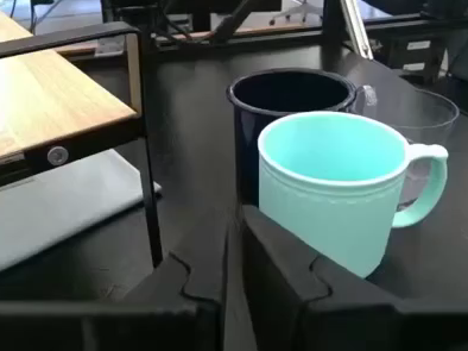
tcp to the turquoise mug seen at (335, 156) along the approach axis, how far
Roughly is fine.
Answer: approximately 5in
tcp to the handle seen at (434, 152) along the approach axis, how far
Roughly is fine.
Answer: approximately 5in
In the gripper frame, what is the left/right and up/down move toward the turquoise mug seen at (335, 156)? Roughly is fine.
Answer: 3in to the right / 1in down
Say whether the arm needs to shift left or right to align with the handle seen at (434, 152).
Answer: right
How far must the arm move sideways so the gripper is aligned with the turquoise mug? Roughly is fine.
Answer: 3in to the right
